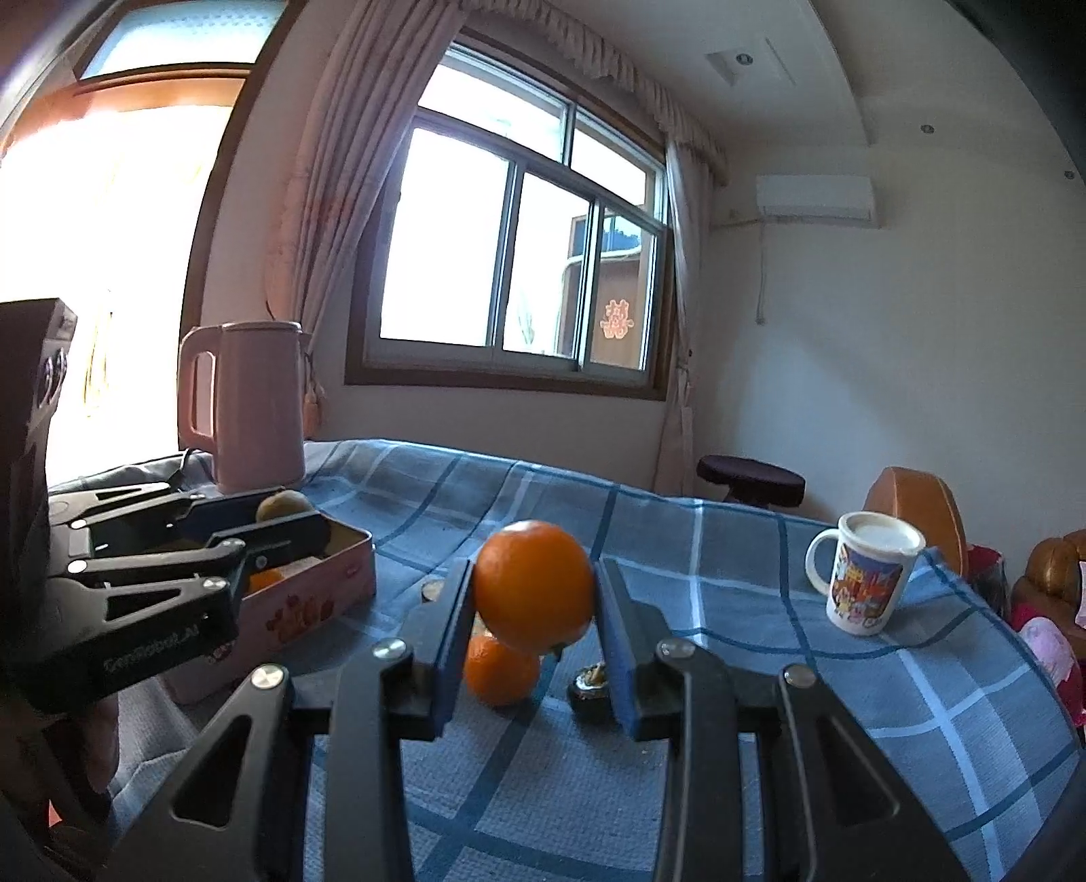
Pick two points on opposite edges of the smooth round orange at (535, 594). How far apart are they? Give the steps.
True size: about 3.9 cm
Edge pixels: (522, 521), (546, 653)
Size in the image = sqrt((546 - 522)^2 + (653 - 521)^2) = 134 px
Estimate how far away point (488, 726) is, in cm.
19.4
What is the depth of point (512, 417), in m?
1.704
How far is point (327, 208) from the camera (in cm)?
90.7
